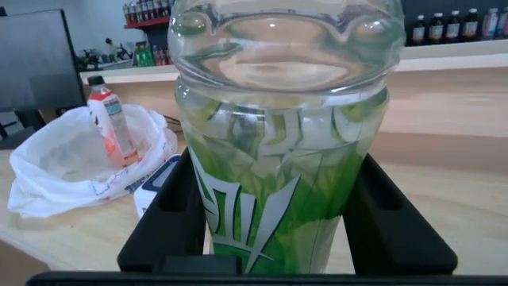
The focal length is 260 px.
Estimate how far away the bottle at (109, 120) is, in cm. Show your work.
Physical size ≈ 5.8 cm
Opposite edges: (97, 125), (124, 116)
Size in the image = √((124 − 97)² + (125 − 116)²) = 28 px
Depth = focal length × physical size ÷ size in the image = 260 × 5.8 ÷ 28 = 53.9 cm
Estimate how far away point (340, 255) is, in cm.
31.1
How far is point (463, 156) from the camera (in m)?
0.447
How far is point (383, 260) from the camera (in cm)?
7.0
